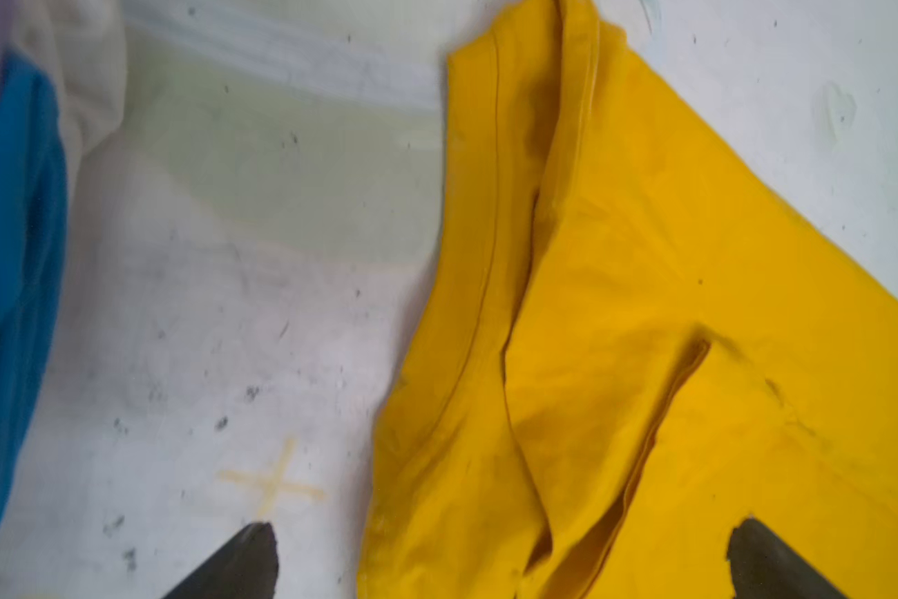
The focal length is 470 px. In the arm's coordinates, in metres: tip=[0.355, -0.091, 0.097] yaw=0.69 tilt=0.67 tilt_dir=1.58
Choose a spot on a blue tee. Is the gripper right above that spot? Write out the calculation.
Blue tee: pixel (13, 231)
Spot straight below the gripper: (406, 454)
Gap right in the image ~ -0.090 m
Gap up in the image ~ 0.061 m
Image right, in the arm's axes = (cos(yaw), sin(yaw)) = (cos(0.69), sin(0.69)) = (0.771, 0.637)
Image up, in the arm's axes = (-sin(yaw), cos(yaw)) = (-0.637, 0.771)
Move = gap right * image right + gap up * image up = -0.090 * (0.771, 0.637) + 0.061 * (-0.637, 0.771) = (-0.108, -0.010) m
New position = tip + move = (0.355, -0.091) + (-0.108, -0.010) = (0.247, -0.101) m
Length of the move = sqrt((-0.108)**2 + (-0.010)**2) = 0.108 m
Lined up (within 0.02 m)? 0.108 >= 0.02, so no
